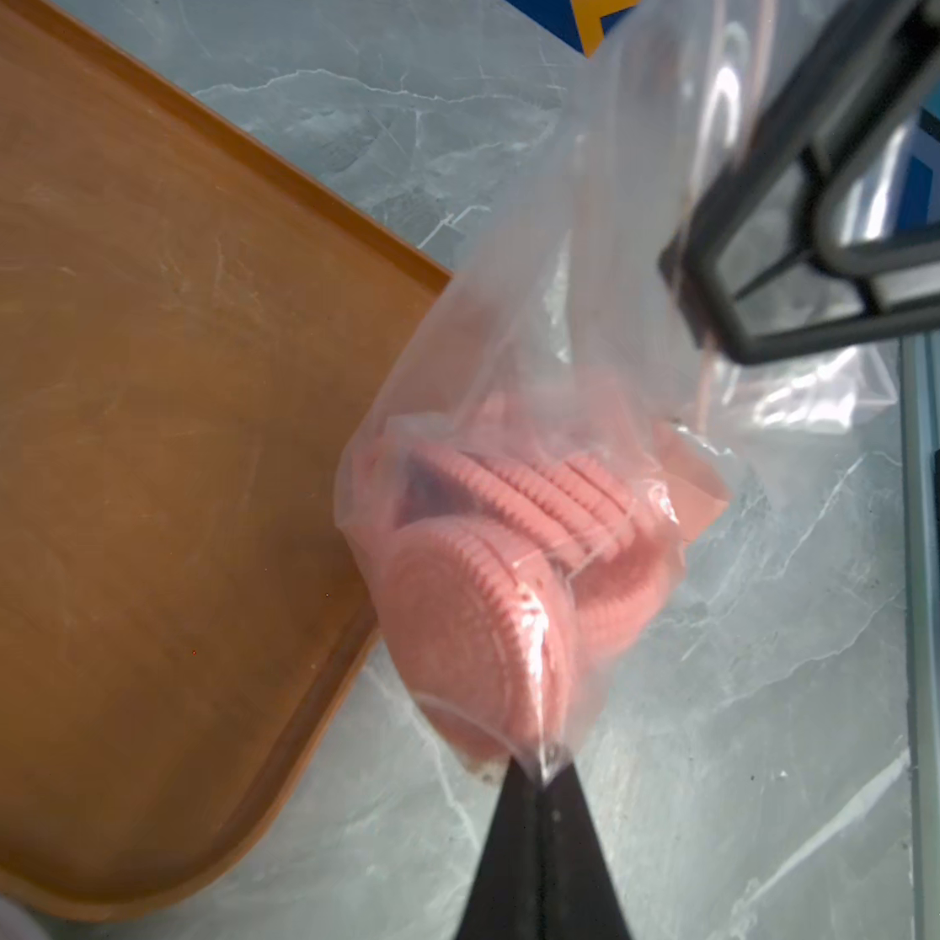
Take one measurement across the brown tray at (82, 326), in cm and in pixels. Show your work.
True span ≈ 29.3 cm
Opposite edges: (99, 39), (99, 918)
Apparent span = 918 - 39 = 879 px
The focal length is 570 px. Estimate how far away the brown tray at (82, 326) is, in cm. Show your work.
Depth = focal length * true span / apparent span = 570 * 29.3 / 879 = 19.0 cm
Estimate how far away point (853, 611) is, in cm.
27.7
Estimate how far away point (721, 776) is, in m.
0.21
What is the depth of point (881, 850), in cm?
22.6
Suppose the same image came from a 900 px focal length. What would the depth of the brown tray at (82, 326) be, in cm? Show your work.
Depth = focal length * true span / apparent span = 900 * 29.3 / 879 = 30.0 cm
